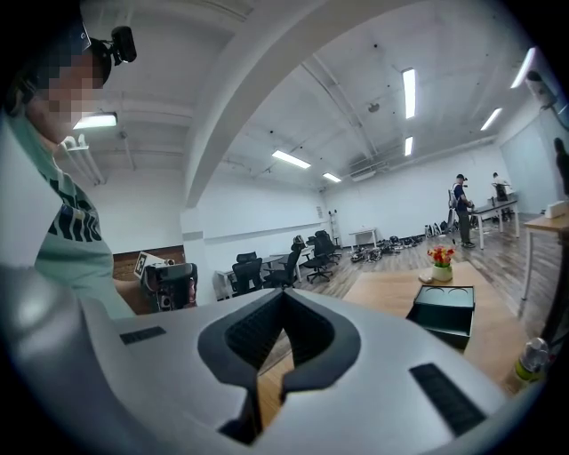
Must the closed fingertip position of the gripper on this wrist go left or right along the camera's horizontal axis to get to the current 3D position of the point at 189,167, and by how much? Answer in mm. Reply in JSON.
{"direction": "left", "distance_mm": 1451}

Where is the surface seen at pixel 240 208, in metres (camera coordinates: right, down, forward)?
(-1.187, -0.432, 3.444)

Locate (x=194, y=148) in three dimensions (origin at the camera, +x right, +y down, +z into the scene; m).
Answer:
(-1.235, -1.031, 1.472)

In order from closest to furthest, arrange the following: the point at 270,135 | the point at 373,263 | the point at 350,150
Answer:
the point at 270,135, the point at 373,263, the point at 350,150

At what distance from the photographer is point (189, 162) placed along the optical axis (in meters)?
1.69

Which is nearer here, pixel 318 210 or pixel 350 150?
pixel 350 150

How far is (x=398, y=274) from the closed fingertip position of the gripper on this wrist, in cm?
106.8

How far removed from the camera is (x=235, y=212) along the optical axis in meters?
3.30

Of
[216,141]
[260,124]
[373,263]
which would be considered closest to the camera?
[216,141]

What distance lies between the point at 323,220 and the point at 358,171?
262.8cm

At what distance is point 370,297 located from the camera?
626mm

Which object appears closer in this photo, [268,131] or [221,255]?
[268,131]

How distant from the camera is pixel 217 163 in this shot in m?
1.36

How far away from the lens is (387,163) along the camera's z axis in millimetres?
3984

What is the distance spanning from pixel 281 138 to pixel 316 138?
96.0 centimetres

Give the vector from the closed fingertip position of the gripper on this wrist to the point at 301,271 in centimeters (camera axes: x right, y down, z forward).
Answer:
(51.6, 138.3, 384.6)

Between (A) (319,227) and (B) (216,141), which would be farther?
(A) (319,227)

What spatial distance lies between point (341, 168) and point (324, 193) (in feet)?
5.37

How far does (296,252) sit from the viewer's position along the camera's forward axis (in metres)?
2.43

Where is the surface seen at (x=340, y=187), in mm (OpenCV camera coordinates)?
(2558, -1754, 5871)

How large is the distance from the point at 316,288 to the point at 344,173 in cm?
476.5

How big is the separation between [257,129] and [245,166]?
1.12 m

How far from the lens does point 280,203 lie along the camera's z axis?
4.51 metres

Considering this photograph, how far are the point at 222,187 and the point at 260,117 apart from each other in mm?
1880

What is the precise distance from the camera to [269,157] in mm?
3441

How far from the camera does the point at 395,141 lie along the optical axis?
3506mm

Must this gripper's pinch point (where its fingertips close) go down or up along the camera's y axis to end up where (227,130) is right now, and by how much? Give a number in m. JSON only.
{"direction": "up", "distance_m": 0.854}
